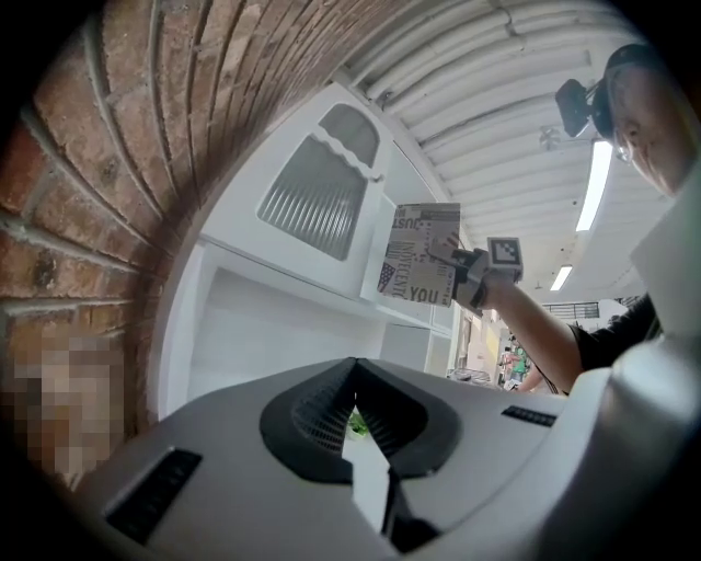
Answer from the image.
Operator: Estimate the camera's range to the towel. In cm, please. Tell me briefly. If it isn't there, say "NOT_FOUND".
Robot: NOT_FOUND
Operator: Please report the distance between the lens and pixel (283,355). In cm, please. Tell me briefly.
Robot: Close to 50.5 cm.
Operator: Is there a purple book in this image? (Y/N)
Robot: N.
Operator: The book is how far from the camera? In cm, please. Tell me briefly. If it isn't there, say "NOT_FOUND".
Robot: Roughly 35.9 cm from the viewpoint.
